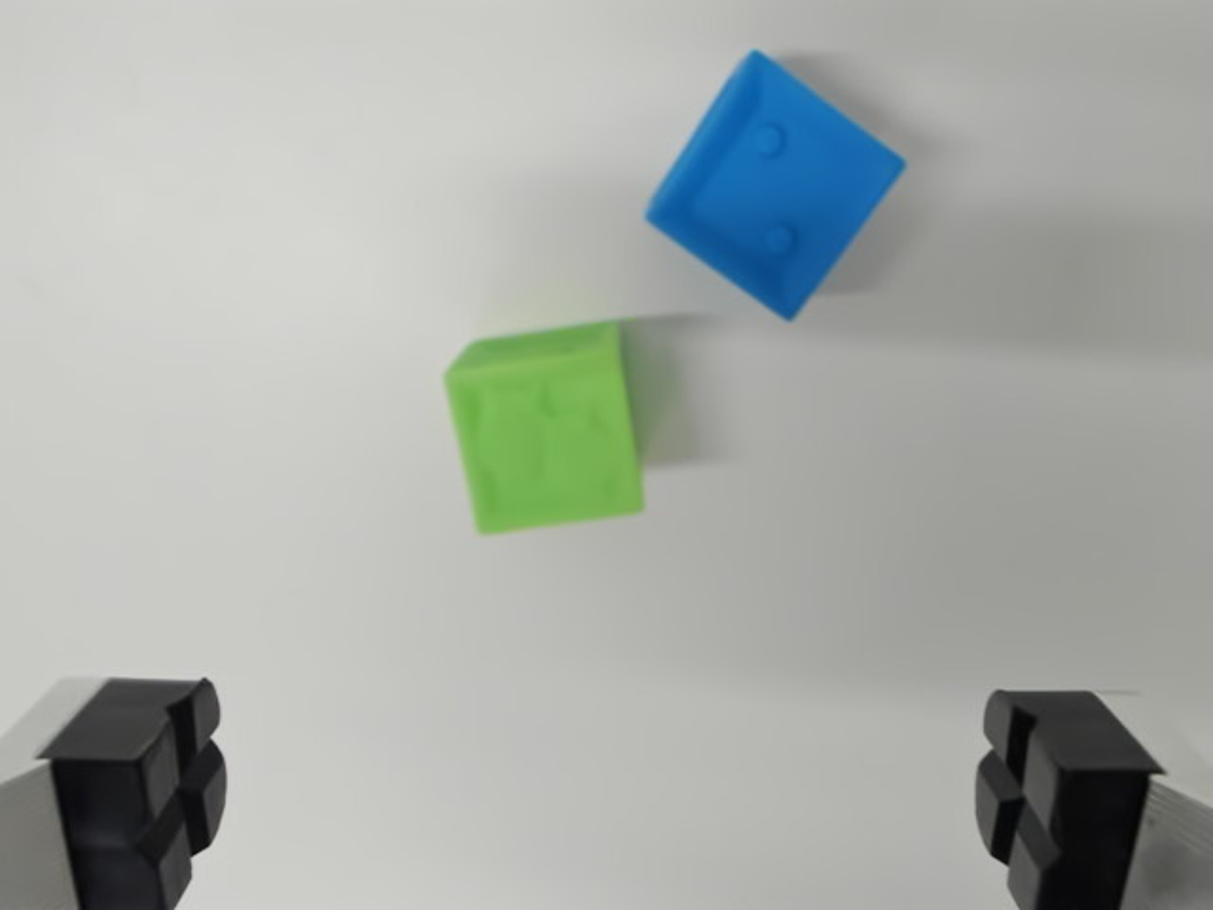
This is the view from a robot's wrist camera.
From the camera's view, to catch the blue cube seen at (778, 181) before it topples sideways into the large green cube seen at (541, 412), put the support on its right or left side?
left
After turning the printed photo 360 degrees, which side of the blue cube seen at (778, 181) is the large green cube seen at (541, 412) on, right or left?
left
